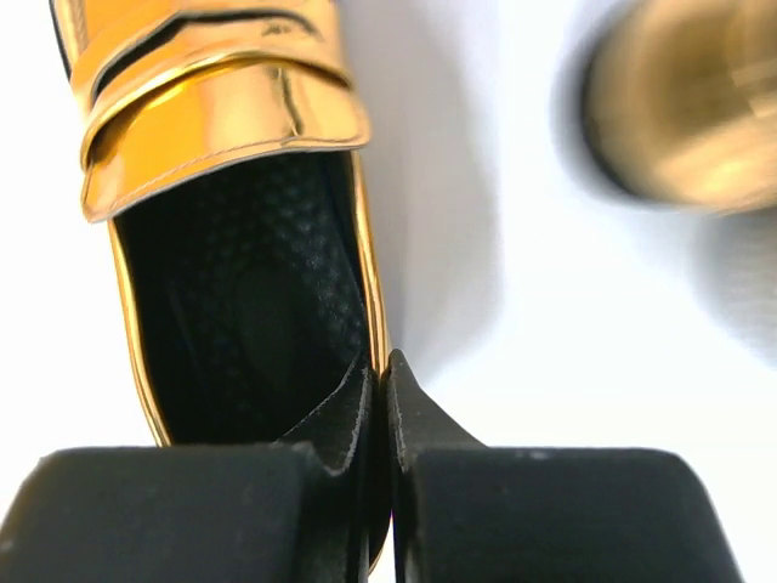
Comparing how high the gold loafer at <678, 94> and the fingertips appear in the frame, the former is higher.
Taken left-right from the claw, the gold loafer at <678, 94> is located 2.6 inches to the right.
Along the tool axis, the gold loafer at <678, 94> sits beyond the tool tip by 0.8 inches.
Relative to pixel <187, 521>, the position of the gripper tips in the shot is higher.
